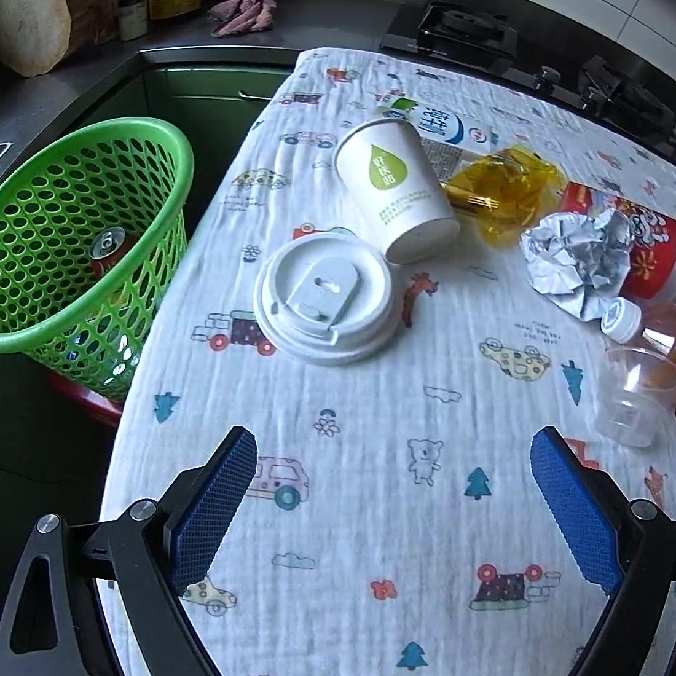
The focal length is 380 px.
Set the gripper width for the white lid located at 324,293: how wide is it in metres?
around 0.084m
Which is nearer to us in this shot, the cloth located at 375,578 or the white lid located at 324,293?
the cloth
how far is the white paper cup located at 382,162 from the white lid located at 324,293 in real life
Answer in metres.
around 0.090m
